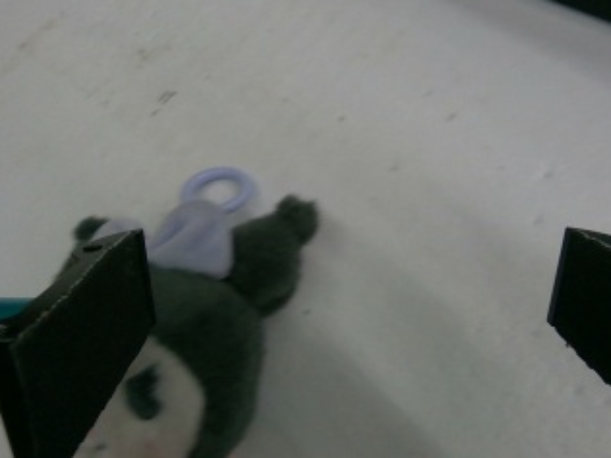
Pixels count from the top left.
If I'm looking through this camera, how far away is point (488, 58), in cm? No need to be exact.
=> 18 centimeters
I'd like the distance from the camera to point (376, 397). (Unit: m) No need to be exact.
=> 0.13 meters
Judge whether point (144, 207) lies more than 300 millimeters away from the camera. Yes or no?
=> no
